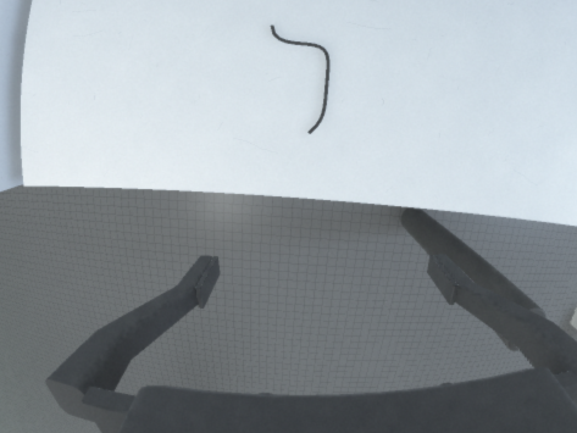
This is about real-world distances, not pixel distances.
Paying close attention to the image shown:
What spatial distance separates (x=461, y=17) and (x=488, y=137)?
0.530 feet

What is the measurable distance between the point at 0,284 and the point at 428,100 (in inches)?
80.17

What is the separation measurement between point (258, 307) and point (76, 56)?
102.7cm

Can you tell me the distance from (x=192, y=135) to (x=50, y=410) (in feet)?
7.882

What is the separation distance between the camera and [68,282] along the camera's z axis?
1206mm

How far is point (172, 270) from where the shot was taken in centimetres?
115.6

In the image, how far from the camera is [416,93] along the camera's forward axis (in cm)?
34.8

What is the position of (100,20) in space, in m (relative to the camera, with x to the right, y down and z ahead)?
(-0.259, -0.269, 0.334)

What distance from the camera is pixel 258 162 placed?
0.381 meters

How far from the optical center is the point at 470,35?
1.054ft

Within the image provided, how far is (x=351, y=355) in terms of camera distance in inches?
48.43

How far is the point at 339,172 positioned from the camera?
380 mm

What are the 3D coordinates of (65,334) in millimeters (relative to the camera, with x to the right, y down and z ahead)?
(-1147, 584, 1298)

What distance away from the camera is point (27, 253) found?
1181 mm

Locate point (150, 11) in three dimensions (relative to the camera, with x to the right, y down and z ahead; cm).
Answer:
(-17.9, -26.3, 33.2)

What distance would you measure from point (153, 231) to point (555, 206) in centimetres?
117.2

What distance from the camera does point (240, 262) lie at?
1.134 metres
